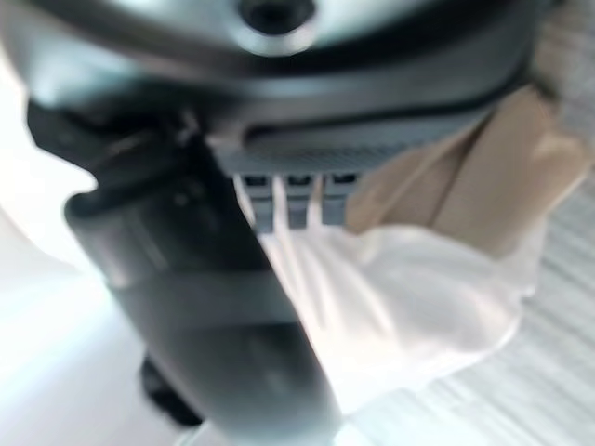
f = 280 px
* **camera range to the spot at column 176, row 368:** 8.3 cm
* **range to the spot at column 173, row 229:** 7.0 cm
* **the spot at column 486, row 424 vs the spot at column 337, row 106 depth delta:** 101.0 cm
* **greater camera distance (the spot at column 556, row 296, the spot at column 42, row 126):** the spot at column 556, row 296
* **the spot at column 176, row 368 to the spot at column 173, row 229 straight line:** 4.3 cm
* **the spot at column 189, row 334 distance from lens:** 7.8 cm
